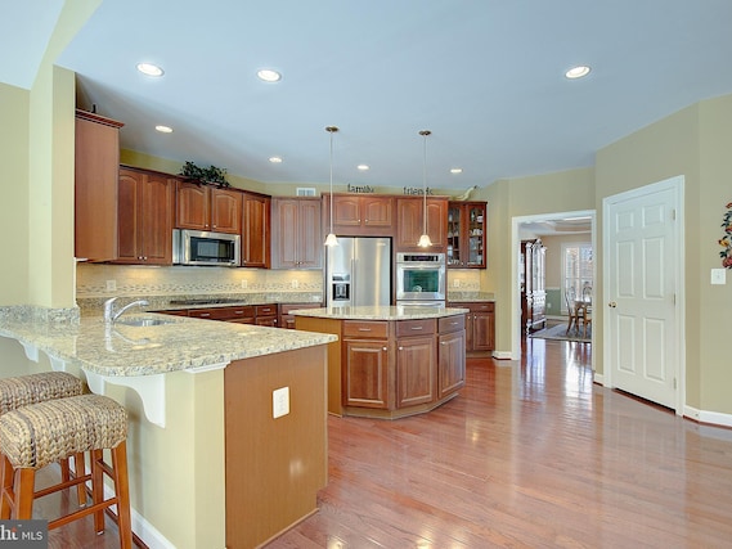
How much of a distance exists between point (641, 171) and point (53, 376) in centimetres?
477

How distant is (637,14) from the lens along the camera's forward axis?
2077 millimetres

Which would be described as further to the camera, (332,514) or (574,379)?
(574,379)

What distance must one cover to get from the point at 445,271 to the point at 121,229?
399cm

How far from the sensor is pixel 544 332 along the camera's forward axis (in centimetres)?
846

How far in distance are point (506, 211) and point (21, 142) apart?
5342 mm

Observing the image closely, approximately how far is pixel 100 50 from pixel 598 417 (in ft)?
14.7

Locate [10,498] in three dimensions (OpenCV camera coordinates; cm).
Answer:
(-132, 84, 147)

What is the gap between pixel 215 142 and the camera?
4.11 metres

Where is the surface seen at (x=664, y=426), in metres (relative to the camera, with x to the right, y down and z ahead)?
(2.36, 1.20, 3.05)

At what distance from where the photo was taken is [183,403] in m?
1.47

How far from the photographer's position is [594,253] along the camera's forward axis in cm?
441

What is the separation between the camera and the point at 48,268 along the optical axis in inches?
103

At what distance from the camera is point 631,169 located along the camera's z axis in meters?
3.83

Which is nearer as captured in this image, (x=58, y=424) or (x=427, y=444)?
(x=58, y=424)

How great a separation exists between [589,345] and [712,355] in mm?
3788

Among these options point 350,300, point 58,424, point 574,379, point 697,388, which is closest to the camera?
point 58,424

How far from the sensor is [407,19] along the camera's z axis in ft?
6.95

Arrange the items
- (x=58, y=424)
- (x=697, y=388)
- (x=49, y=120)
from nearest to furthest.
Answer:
1. (x=58, y=424)
2. (x=49, y=120)
3. (x=697, y=388)

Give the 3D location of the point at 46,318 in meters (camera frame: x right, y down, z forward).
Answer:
(-2.11, 0.29, 2.60)

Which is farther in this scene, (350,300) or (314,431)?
(350,300)

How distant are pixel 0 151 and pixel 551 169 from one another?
5.54m

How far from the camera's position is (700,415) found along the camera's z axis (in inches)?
123
